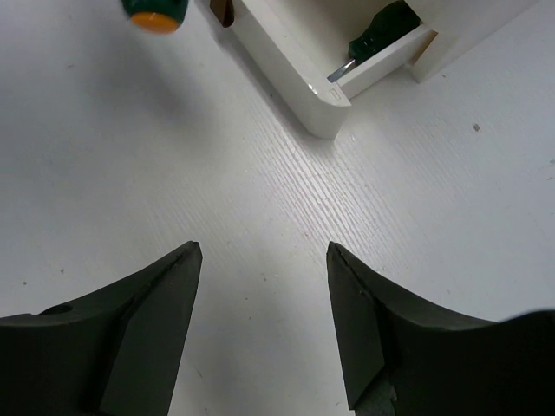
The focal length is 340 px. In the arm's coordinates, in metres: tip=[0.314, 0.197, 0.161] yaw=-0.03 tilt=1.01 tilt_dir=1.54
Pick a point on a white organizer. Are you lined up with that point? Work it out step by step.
White organizer: at (299, 60)
Going straight down, the gripper lands at: (271, 252)
Gap right in the image ≈ 0.020 m
Gap up in the image ≈ 0.130 m
Image right, in the arm's axes = (cos(yaw), sin(yaw)) = (cos(-0.03), sin(-0.03)) = (1.000, -0.030)
Image up, in the arm's axes = (-sin(yaw), cos(yaw)) = (0.030, 1.000)
Move = gap right * image right + gap up * image up = 0.020 * (1.000, -0.030) + 0.130 * (0.030, 1.000) = (0.024, 0.129) m
Goal = tip + move = (0.314, 0.197) + (0.024, 0.129) = (0.338, 0.326) m
Length of the move = sqrt(0.024^2 + 0.129^2) = 0.131 m
Lined up (within 0.02 m)? 0.131 >= 0.02, so no
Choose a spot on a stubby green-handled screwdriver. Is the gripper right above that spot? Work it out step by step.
Stubby green-handled screwdriver: at (395, 19)
Going straight down, the gripper lands at: (271, 252)
Gap right in the image ≈ 0.099 m
Gap up in the image ≈ 0.187 m
Image right, in the arm's axes = (cos(yaw), sin(yaw)) = (cos(-0.03), sin(-0.03)) = (1.000, -0.030)
Image up, in the arm's axes = (-sin(yaw), cos(yaw)) = (0.030, 1.000)
Move = gap right * image right + gap up * image up = 0.099 * (1.000, -0.030) + 0.187 * (0.030, 1.000) = (0.105, 0.184) m
Goal = tip + move = (0.314, 0.197) + (0.105, 0.184) = (0.419, 0.381) m
Length of the move = sqrt(0.105^2 + 0.184^2) = 0.212 m
Lined up (within 0.02 m)? 0.212 >= 0.02, so no
